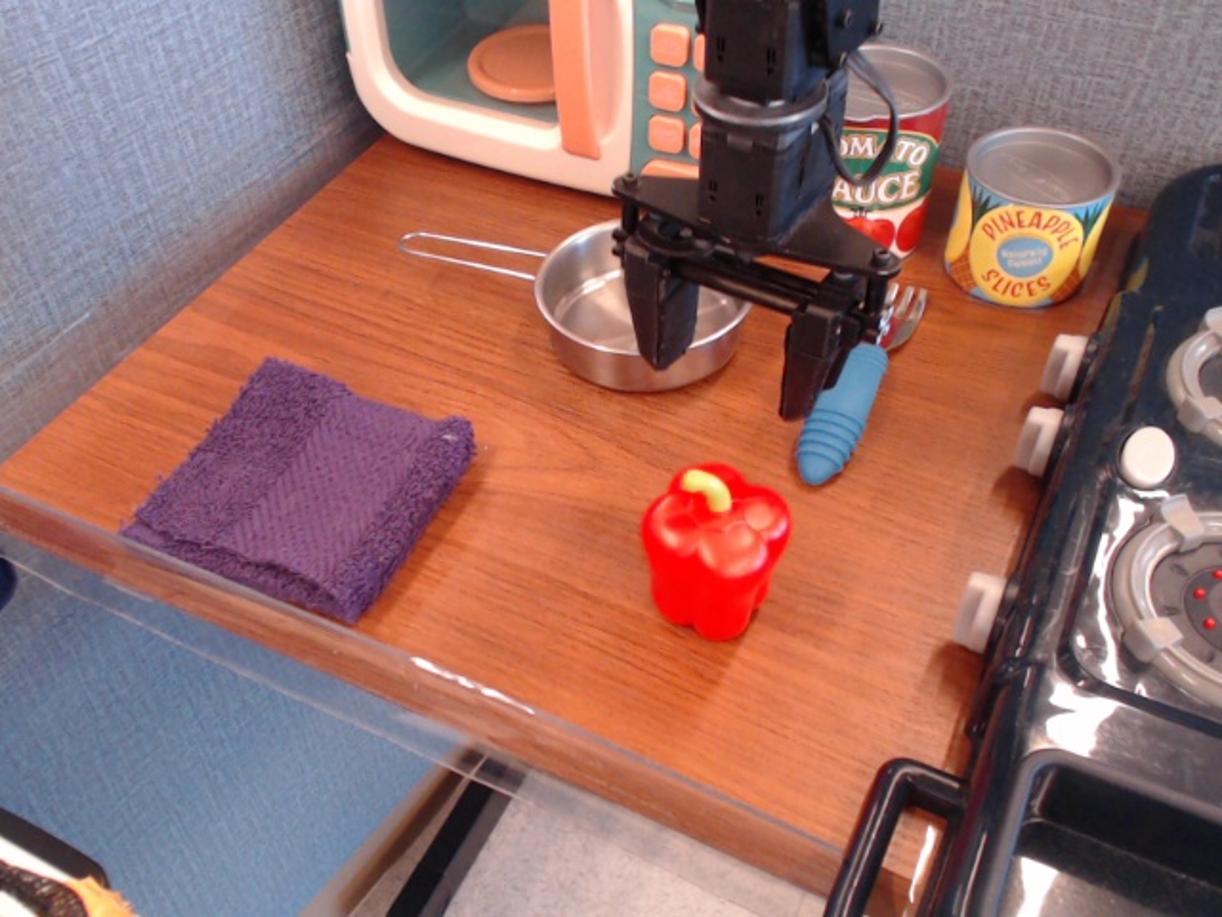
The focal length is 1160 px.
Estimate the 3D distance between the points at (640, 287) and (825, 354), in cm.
7.0
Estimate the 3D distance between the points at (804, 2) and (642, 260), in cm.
10.4
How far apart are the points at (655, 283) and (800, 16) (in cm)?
10.5
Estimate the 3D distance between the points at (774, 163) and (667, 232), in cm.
6.0
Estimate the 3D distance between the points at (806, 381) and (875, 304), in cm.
3.5
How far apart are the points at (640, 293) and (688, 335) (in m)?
0.037
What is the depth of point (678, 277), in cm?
40.5
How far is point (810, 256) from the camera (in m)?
0.356
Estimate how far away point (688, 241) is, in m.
0.396
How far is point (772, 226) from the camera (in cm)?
35.7
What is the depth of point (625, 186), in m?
0.389
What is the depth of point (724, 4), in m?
0.320
